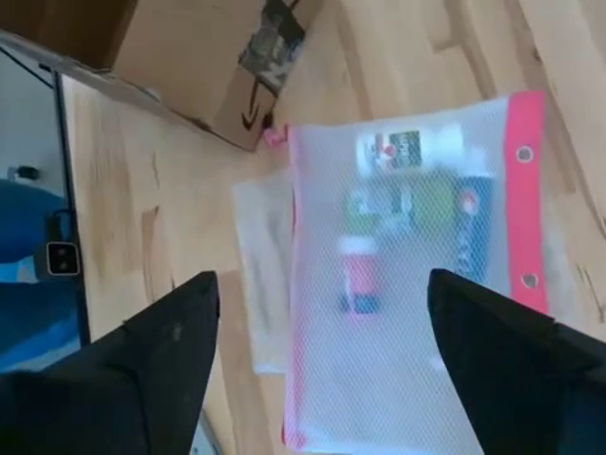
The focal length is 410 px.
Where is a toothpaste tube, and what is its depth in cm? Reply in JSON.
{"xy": [474, 185], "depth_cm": 35.6}
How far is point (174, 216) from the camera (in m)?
0.51
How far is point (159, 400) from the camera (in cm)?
6.7
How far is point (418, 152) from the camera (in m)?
0.38
